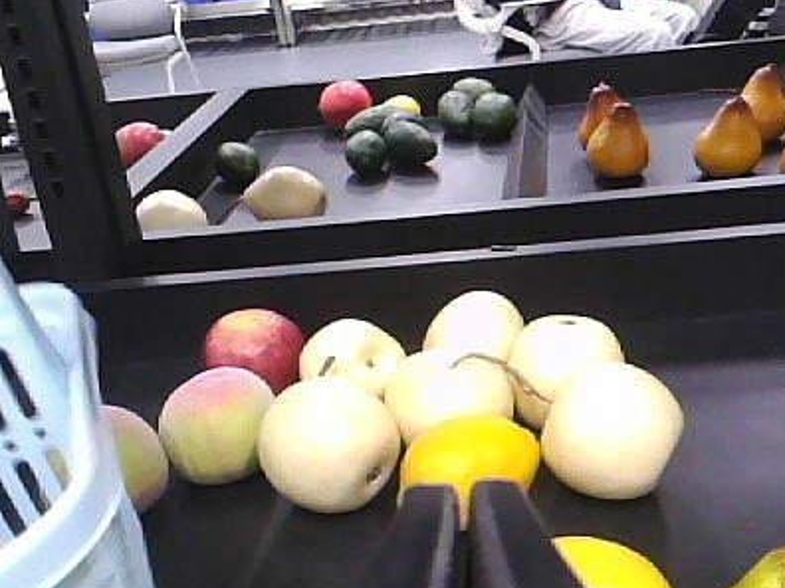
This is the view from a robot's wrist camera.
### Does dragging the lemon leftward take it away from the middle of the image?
no

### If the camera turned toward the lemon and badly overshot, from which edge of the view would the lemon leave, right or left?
left

